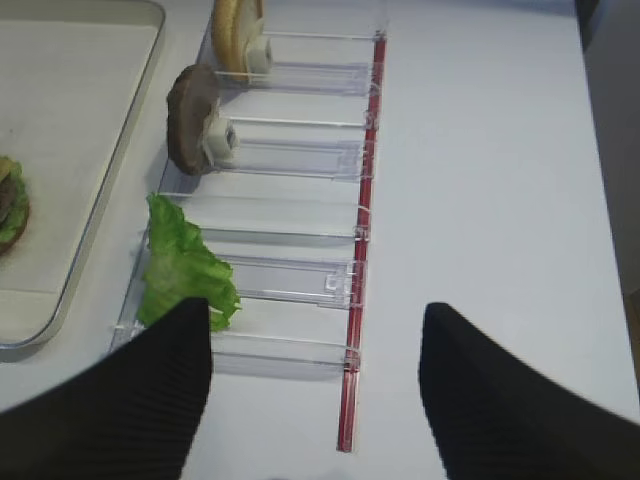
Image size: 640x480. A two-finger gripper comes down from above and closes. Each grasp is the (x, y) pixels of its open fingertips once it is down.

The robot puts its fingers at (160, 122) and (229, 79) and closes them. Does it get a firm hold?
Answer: Yes

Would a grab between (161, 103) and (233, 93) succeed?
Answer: Yes

